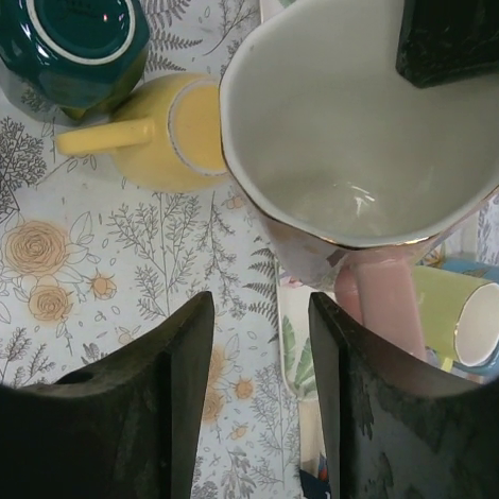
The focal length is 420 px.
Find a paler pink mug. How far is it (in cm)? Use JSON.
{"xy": [357, 165], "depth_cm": 17.2}
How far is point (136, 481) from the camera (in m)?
0.07
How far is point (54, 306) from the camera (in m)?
0.31
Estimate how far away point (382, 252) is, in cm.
10.5
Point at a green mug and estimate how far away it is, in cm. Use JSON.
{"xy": [66, 48], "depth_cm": 18.7}
